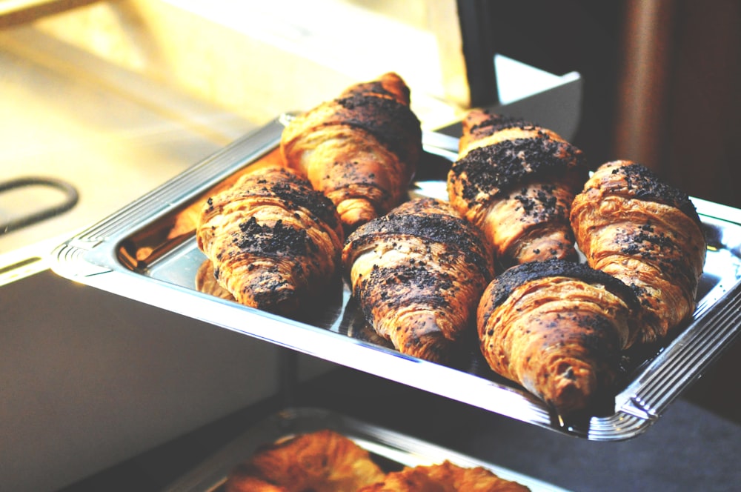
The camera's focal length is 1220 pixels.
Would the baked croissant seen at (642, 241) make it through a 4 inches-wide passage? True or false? True.
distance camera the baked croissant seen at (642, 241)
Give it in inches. 29.8
